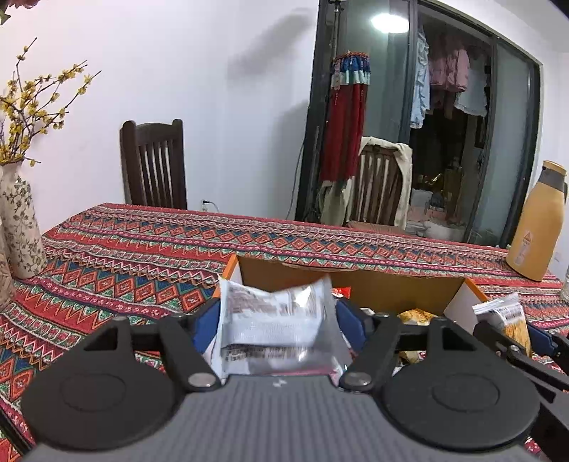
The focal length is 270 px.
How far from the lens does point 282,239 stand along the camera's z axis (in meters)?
0.545

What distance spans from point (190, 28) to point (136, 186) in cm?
81.4

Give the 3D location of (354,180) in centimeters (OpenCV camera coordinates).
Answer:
(44.4, -34.6, 154.7)

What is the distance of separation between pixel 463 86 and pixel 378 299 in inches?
109.54

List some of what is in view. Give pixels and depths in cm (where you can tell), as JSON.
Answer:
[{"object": "red patterned cloth", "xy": [142, 256], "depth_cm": 41.8}, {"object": "floral vase", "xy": [19, 227]}, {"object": "silver-white snack packet", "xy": [274, 323], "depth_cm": 13.2}, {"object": "open orange cardboard box", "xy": [355, 280], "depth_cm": 32.0}]

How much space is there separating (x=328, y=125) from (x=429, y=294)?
1291 millimetres

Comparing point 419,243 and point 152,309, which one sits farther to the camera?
point 419,243

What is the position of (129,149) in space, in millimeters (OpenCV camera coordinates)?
(-473, -273, 699)

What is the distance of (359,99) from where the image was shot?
128.0 cm

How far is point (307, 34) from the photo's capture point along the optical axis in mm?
1467

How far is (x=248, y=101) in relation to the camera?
165.8 cm

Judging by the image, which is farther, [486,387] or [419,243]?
[419,243]

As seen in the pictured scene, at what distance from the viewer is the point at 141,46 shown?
2.010ft

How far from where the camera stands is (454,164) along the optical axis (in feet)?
10.596

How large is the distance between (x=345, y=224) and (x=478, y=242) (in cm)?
167.0

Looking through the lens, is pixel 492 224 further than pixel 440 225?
No

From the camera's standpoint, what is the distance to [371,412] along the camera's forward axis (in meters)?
0.047

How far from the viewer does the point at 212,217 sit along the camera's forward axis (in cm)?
60.9
